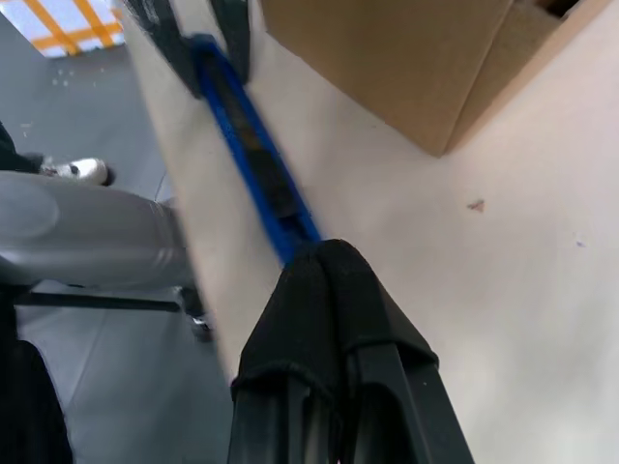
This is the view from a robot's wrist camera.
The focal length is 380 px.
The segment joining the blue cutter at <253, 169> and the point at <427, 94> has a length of 6.5 cm.
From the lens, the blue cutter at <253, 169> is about 14.2 cm away.
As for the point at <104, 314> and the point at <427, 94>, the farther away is the point at <104, 314>.
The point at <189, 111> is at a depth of 17.3 cm.
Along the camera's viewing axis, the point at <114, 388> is 84.3 cm out.
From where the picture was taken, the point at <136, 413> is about 81.7 cm away.
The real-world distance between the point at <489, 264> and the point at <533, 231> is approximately 2.1 cm.
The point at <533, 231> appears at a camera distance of 13.5 cm.
